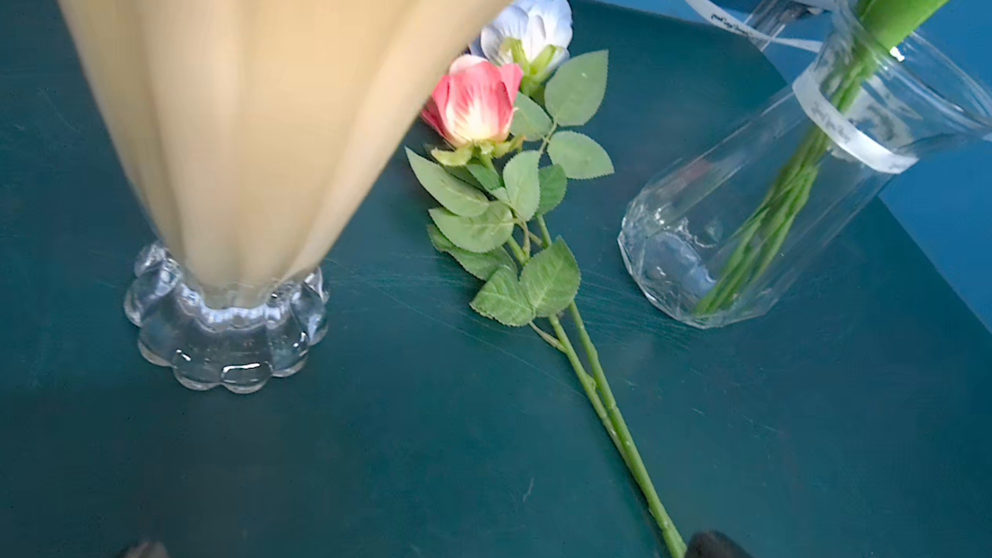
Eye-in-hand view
The amber fluted vase at pixel 258,23 closer than 70 mm to the fingertips?

No.

What is the two-direction offset between the gripper axis and the white rose at pixel 530,27 in millimetres?

72 mm right; 43 mm up.

fingertips to the white rose at pixel 530,27, forward component along the approach axis only in millimetres?

337 mm.

